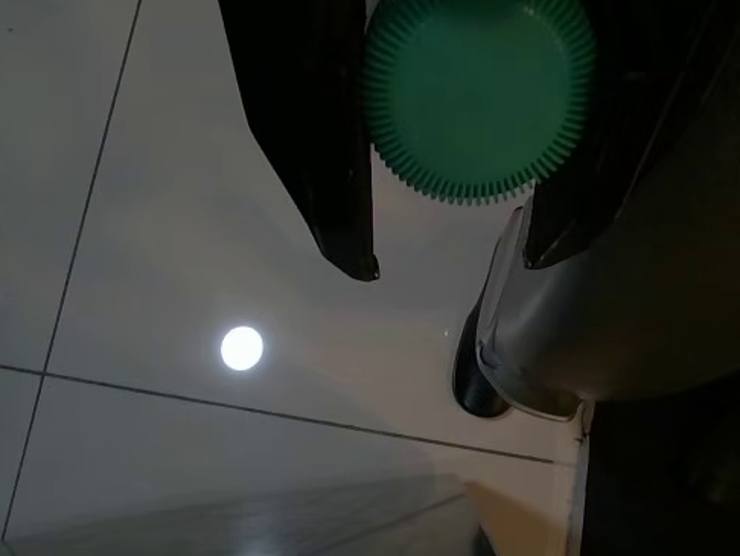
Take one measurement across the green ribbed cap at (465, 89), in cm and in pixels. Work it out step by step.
Physical size: about 2.8 cm
Opposite edges: (364, 89), (590, 89)
Apparent size = 590 - 364 = 226 px
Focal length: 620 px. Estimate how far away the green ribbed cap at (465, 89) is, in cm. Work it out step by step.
Depth = focal length * physical size / apparent size = 620 * 2.8 / 226 = 7.7 cm
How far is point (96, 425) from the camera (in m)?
0.614
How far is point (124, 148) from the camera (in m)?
0.614
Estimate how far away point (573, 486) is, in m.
0.631
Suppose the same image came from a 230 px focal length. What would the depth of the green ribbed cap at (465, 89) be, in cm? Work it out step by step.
Depth = focal length * physical size / apparent size = 230 * 2.8 / 226 = 2.8 cm
